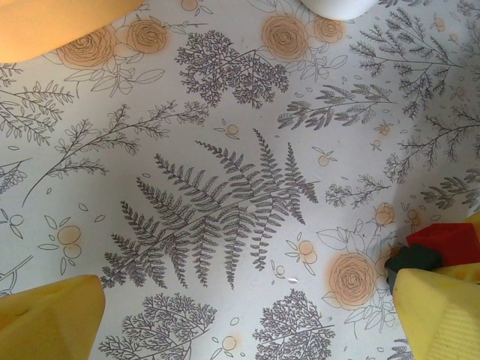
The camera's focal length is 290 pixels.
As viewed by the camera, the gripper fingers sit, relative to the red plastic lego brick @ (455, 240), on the left.
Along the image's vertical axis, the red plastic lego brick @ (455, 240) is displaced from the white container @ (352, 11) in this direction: down.
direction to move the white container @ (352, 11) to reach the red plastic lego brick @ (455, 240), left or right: right
